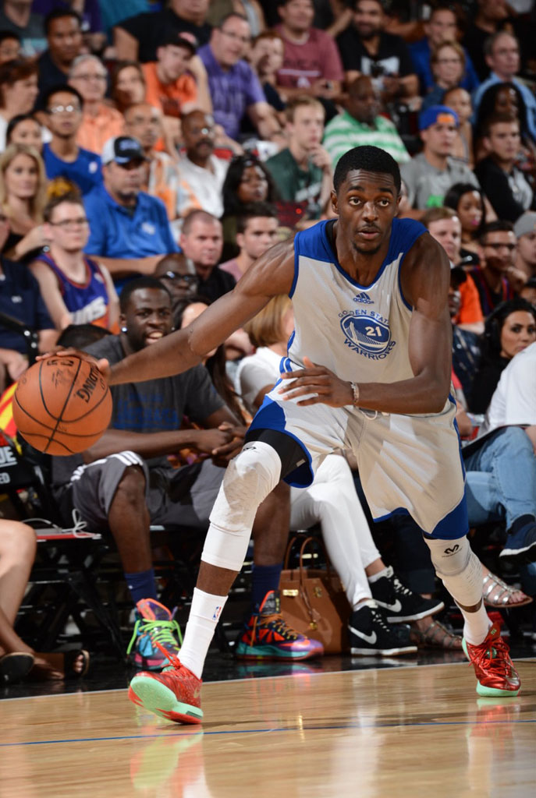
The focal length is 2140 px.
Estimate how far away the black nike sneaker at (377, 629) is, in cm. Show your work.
Edge pixels: (349, 647), (416, 647)
Real size across the view: about 28.7 cm
Size in the image = 416 - 349 = 67 px
Depth = focal length * real size / size in the image = 2140 * 28.7 / 67 = 916.7 cm
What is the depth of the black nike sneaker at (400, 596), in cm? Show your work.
Edge pixels: (368, 579), (427, 617)
Real size across the view: about 31.2 cm
Size in the image = sqrt((427 - 368)^2 + (617 - 579)^2) = 70 px
Depth = focal length * real size / size in the image = 2140 * 31.2 / 70 = 953.8 cm
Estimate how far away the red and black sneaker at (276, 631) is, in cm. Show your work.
Edge pixels: (235, 649), (323, 649)
Real size across the view: about 37.2 cm
Size in the image = 323 - 235 = 88 px
Depth = focal length * real size / size in the image = 2140 * 37.2 / 88 = 904.6 cm
